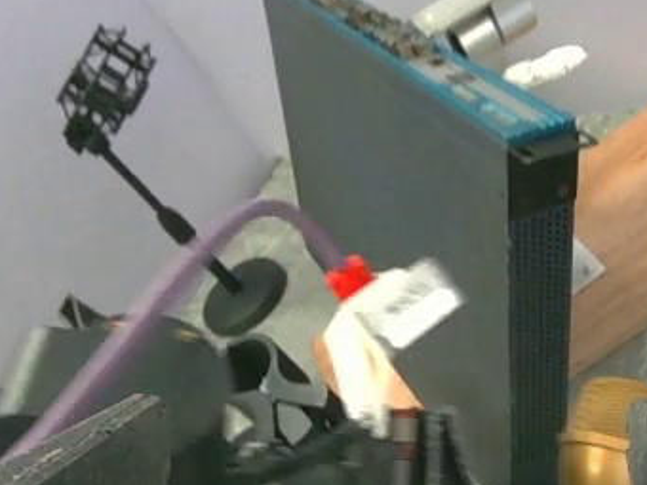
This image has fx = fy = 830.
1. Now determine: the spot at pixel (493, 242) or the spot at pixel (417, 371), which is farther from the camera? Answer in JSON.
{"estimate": "spot at pixel (417, 371)"}
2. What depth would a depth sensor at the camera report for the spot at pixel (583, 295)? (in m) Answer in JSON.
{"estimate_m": 0.678}
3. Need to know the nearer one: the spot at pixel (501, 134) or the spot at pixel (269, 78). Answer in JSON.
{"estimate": "spot at pixel (501, 134)"}
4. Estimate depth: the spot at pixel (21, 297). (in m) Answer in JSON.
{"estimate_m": 0.941}
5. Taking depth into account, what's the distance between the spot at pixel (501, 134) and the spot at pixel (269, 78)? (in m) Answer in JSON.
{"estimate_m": 0.713}
